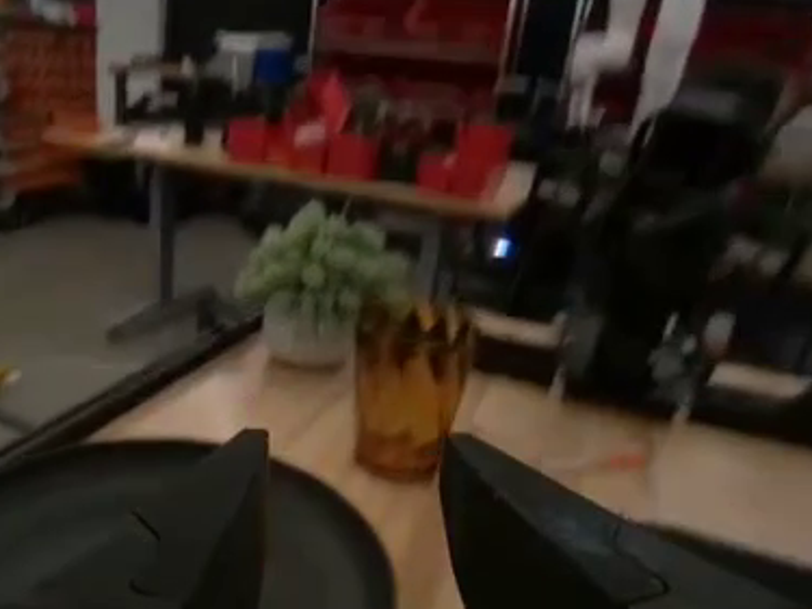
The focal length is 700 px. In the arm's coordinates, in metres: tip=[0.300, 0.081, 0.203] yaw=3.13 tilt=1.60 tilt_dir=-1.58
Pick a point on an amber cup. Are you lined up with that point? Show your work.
Amber cup: pixel (412, 343)
Spot straight below the gripper: below the picture
Gap right in the picture ~ 0.070 m
Gap up in the picture ~ 0.345 m
Picture right, in the arm's axes = (cos(yaw), sin(yaw)) = (cos(3.13), sin(3.13)) = (-1.000, 0.012)
Picture up, in the arm's axes = (-sin(yaw), cos(yaw)) = (-0.012, -1.000)
Move = gap right * picture right + gap up * picture up = 0.070 * (-1.000, 0.012) + 0.345 * (-0.012, -1.000) = (-0.074, -0.344) m
New position = tip + move = (0.300, 0.081) + (-0.074, -0.344) = (0.226, -0.263) m
Distance to move = sqrt((-0.074)**2 + (-0.344)**2) = 0.352 m
Lined up (within 0.02 m)? 0.352 >= 0.02, so no
